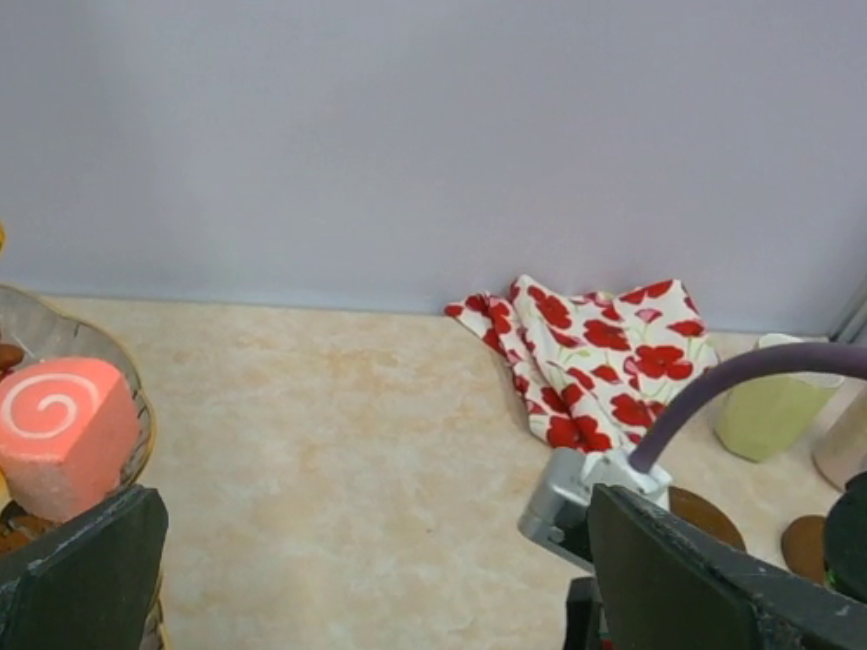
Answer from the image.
<question>how far forward must the claw go to be level with the pink swirl roll at (56, 416)</question>
<answer>9.2 cm</answer>
<question>Sideways move to line up with the pink swirl roll at (56, 416), please.</question>
<answer>11.6 cm to the left</answer>
